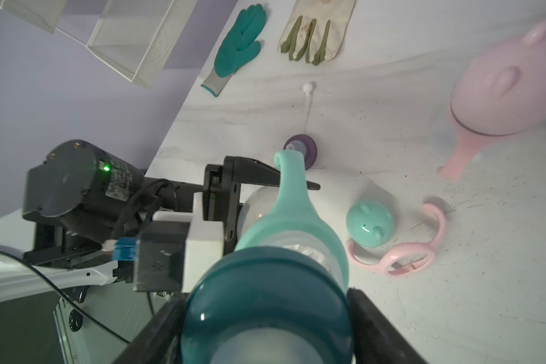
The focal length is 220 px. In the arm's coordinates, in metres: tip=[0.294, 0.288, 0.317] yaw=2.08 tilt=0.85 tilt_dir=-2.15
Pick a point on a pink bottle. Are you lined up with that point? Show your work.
Pink bottle: at (516, 82)
Going straight down, the gripper lands at: (266, 304)
Gap right in the image ≈ 0.145 m
Gap up in the image ≈ 0.130 m
Image right, in the arm's axes = (cos(yaw), sin(yaw)) = (cos(2.08), sin(2.08)) = (-0.487, 0.873)
Image up, in the arm's axes = (-sin(yaw), cos(yaw)) = (-0.873, -0.487)
Move = gap right × image right + gap up × image up = 0.145 × (-0.487, 0.873) + 0.130 × (-0.873, -0.487) = (-0.184, 0.063) m
Target = tip + move = (0.294, 0.288) + (-0.184, 0.063) = (0.110, 0.351) m
Distance to move = √((-0.184)² + 0.063²) = 0.194 m
Lined up (within 0.02 m)? 0.194 ≥ 0.02, so no
